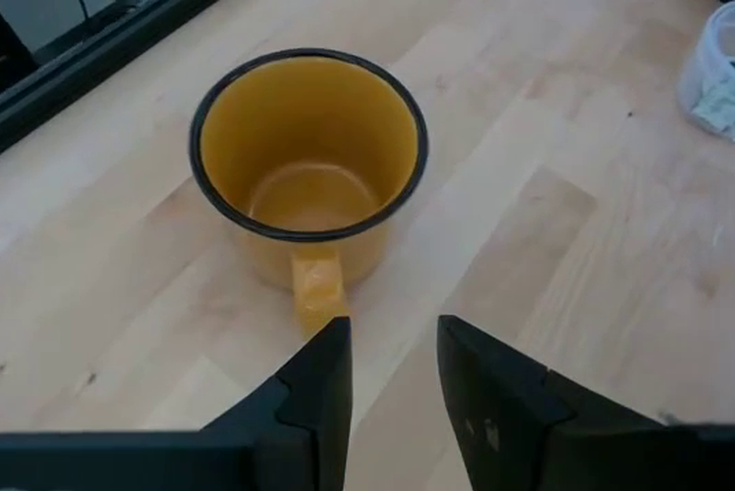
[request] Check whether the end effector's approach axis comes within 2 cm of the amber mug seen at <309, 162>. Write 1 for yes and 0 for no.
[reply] 0
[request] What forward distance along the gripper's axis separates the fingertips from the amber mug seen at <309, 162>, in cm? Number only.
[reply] 20.9
